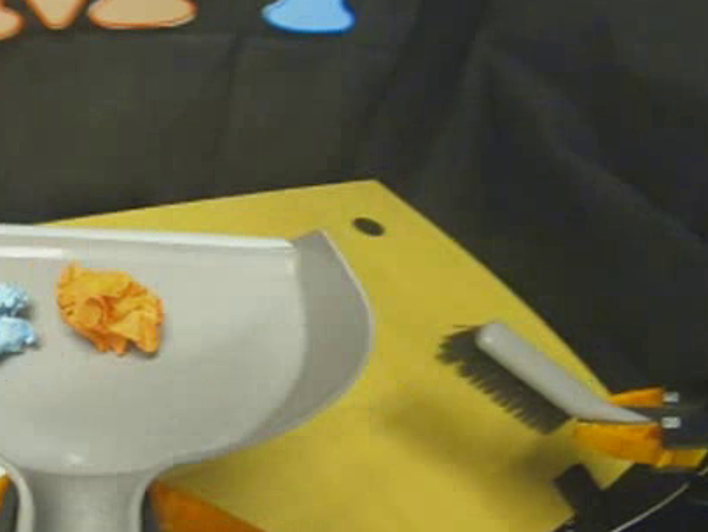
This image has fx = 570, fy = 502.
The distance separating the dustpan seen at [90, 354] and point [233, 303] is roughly 6.4 centimetres.
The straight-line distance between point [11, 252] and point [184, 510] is 15.2 centimetres.
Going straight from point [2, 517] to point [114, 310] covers 11.4 centimetres.
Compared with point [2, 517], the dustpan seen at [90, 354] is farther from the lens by 9.5 centimetres.
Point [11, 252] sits 19.8 centimetres from the camera.
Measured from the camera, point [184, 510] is 11.7 centimetres away.
